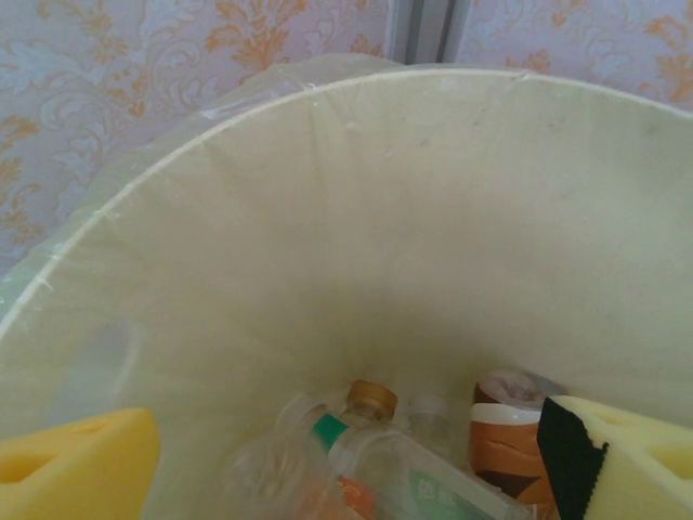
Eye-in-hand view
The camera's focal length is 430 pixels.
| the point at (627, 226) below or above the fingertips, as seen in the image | Above. |
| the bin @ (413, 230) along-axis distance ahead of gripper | 12.3 centimeters. |
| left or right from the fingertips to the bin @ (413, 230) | Right. |
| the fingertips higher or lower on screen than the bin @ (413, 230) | Lower. |
